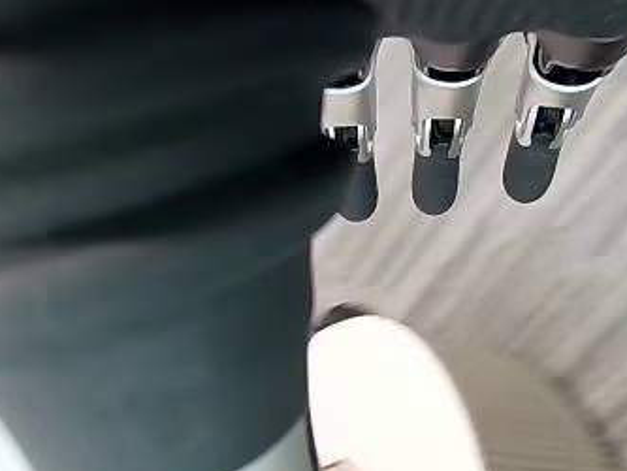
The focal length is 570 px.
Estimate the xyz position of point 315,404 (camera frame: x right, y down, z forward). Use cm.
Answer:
(0.4, 23.8, 80.4)

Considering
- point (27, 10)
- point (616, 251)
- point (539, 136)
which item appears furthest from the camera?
point (616, 251)

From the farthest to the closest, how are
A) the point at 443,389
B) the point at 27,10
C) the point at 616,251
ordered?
the point at 616,251
the point at 443,389
the point at 27,10

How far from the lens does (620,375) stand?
0.704 metres

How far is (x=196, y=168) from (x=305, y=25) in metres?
0.018

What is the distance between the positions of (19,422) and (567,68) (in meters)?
0.119

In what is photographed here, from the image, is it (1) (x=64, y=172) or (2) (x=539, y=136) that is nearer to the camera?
(1) (x=64, y=172)

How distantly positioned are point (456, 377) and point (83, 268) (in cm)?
60.8

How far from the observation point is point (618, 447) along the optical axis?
685 millimetres

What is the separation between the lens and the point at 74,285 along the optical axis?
57 mm

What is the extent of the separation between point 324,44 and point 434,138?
4.25 inches

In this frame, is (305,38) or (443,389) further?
(443,389)

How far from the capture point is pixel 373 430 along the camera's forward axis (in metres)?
0.672

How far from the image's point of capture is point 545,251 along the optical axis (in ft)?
2.870

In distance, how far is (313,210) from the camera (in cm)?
6.6

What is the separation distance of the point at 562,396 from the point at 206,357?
2.741 ft

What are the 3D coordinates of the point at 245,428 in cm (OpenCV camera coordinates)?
(-0.8, 2.4, 7.2)

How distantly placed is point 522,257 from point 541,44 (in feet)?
2.818

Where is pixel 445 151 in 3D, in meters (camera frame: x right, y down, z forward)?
(0.039, -0.025, 0.167)

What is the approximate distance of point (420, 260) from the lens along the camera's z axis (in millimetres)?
1191

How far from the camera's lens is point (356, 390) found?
723 mm

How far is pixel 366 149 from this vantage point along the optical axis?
5.79 inches

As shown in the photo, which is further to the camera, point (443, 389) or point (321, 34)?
point (443, 389)
